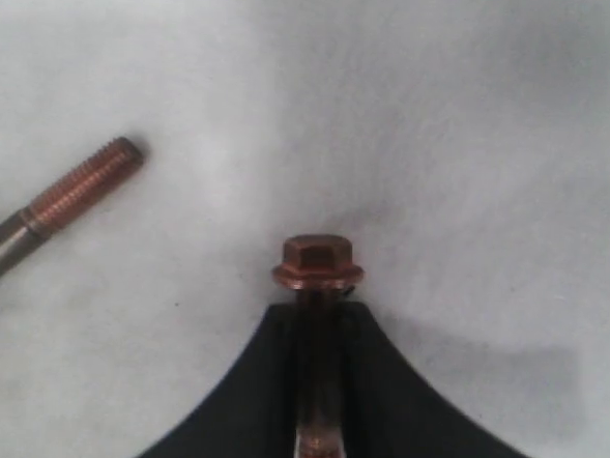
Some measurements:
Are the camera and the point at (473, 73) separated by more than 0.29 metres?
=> No.
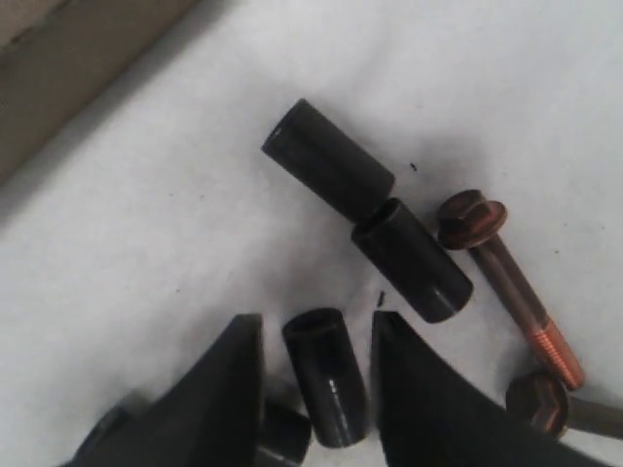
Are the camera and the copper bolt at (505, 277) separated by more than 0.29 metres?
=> No.
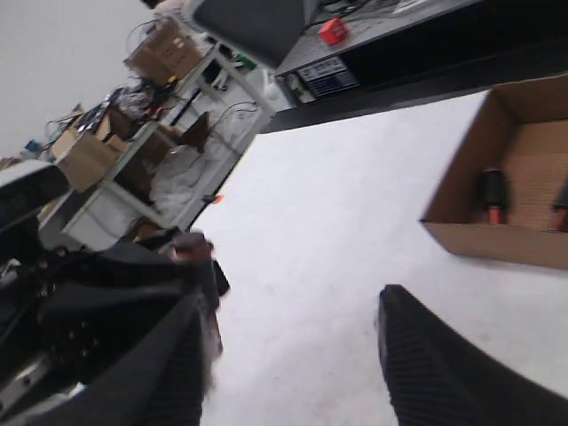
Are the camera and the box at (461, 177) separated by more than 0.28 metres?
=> Yes.
